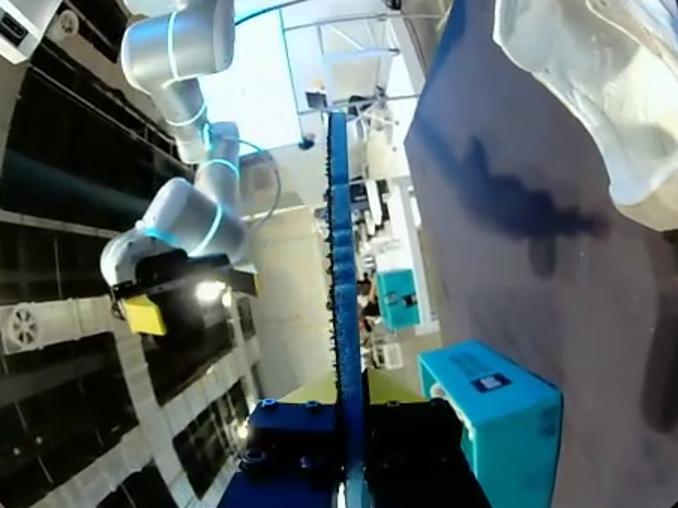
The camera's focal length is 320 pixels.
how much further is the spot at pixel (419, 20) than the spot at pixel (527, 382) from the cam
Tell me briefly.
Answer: Something like 72.6 inches.
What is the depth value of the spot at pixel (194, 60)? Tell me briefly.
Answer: Estimated at 14.6 inches.
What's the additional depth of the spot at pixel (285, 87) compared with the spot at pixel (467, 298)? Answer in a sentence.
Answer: Depth difference is 44.5 inches.
